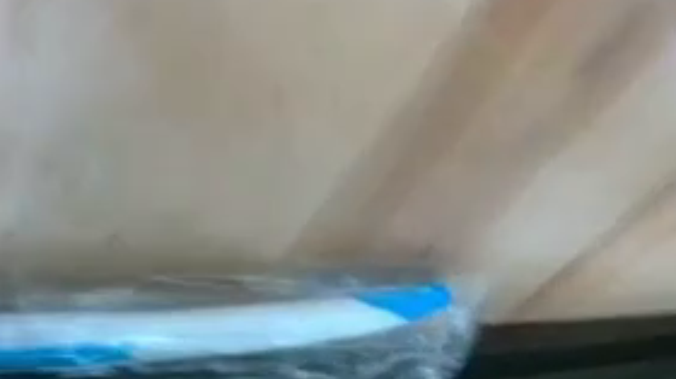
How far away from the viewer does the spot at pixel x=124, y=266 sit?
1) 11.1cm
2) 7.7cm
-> 1)
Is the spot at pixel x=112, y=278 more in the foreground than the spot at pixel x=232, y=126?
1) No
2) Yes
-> 1)
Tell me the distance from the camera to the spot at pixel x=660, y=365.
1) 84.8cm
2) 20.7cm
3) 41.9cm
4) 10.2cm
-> 2)
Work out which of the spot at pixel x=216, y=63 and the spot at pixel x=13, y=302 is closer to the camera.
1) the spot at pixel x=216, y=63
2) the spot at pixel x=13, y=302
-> 1)
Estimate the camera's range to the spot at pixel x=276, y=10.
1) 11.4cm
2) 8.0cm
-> 2)
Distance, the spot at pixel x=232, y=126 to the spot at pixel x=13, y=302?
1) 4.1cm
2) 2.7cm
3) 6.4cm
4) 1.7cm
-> 1)
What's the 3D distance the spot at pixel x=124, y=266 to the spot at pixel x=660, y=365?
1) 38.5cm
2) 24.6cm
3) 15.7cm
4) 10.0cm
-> 3)
